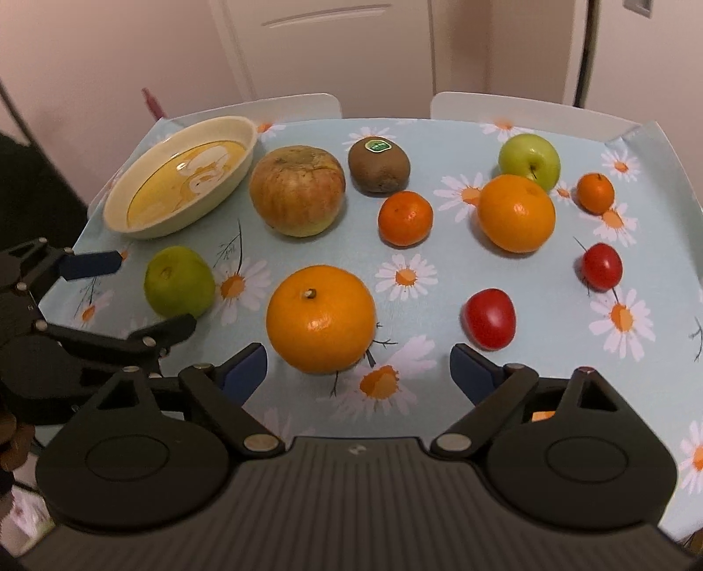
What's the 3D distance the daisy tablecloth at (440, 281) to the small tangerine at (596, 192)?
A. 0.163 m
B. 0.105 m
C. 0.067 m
A. 0.163 m
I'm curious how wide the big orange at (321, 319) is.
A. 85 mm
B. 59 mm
B. 59 mm
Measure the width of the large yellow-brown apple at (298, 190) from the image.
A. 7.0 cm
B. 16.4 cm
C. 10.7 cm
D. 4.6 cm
A. 7.0 cm
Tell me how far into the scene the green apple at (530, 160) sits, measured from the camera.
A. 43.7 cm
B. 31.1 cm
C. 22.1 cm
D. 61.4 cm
C. 22.1 cm
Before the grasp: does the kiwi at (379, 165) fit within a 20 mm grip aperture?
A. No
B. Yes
A. No
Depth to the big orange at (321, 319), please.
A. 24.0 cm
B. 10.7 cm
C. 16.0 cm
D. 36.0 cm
C. 16.0 cm
